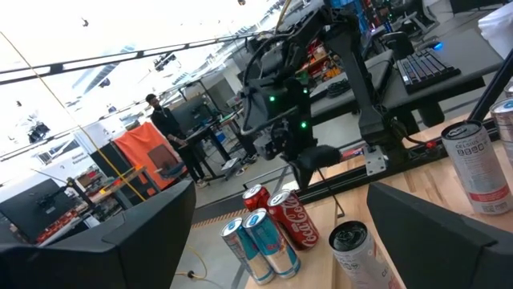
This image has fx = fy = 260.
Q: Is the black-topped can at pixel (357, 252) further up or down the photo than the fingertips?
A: down
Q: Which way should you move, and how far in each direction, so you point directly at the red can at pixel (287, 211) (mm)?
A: 45 millimeters to the right and 239 millimeters down
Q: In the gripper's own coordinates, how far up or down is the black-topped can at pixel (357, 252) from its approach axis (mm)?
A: 179 millimeters down
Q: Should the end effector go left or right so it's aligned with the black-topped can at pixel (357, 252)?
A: right
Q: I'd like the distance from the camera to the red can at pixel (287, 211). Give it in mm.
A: 513 millimeters
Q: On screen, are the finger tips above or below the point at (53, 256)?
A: above
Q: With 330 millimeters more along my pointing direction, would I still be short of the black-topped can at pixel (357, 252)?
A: no
